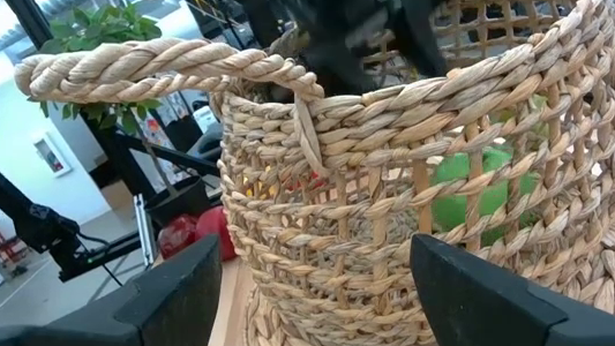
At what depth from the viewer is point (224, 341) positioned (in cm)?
39.9

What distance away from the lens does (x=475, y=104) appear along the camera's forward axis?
0.144 m

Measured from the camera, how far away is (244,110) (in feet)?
0.617

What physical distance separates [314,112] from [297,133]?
0.043ft

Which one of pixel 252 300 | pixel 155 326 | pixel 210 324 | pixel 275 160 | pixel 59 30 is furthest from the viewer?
pixel 59 30

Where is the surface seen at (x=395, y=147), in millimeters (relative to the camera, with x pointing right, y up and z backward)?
(34, 10, -150)

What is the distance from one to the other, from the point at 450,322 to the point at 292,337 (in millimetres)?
278

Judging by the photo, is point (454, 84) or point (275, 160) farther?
point (275, 160)

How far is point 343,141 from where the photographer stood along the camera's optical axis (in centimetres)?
15.3

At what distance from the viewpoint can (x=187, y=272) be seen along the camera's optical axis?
0.077 m

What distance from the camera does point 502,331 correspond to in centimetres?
7.0

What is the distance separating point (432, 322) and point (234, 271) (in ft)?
1.549

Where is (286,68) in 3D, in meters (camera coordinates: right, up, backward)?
(-0.008, 0.040, -0.147)

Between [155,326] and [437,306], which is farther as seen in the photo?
[437,306]

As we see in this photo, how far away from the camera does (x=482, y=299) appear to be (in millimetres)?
75

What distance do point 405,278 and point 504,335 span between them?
0.345ft

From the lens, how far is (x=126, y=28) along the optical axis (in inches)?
22.77

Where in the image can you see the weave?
[474, 187]
